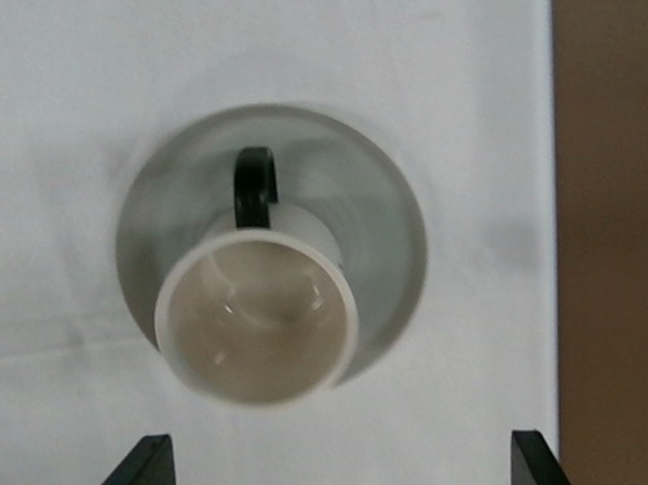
[INFO] depth to the surface at (24, 463): 39.6 cm
[INFO] mug (x, y): (256, 323)
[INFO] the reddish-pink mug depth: no reddish-pink mug in this image
[INFO] the surface at (539, 260) depth (from camera): 35.3 cm
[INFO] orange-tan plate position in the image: not in frame
